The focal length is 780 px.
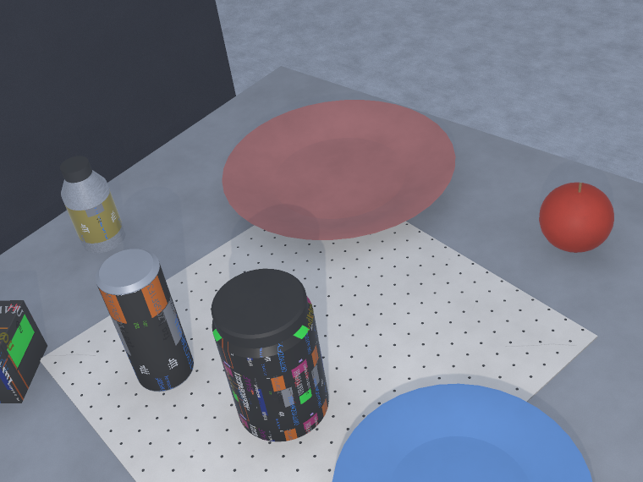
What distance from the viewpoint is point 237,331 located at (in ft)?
1.878

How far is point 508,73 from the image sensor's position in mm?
2189

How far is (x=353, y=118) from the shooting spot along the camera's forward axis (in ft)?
3.232

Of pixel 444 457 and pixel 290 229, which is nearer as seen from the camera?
pixel 444 457

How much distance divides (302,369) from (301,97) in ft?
1.802

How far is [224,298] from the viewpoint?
0.600m

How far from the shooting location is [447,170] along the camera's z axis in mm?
870

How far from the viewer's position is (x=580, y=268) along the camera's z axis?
76.8 centimetres

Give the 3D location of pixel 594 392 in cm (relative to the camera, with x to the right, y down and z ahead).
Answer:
(22.9, 12.7, 65.9)

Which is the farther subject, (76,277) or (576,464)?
(76,277)

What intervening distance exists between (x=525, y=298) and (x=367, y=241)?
0.177 meters

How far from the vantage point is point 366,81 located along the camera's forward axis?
224.4cm

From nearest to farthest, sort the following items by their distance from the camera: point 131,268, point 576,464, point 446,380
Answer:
point 576,464, point 131,268, point 446,380

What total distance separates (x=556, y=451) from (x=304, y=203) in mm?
401

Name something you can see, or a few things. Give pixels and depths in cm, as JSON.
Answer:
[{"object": "can", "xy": [145, 319], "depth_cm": 64.5}, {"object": "plate", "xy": [338, 170], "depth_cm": 92.3}, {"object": "jar", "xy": [271, 353], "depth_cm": 57.8}, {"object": "bottle", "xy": [90, 206], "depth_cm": 82.9}]

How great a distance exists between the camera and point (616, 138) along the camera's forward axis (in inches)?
75.10

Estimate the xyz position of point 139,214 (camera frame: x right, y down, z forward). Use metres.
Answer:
(-0.213, -0.031, 0.915)

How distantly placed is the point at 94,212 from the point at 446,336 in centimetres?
39.3
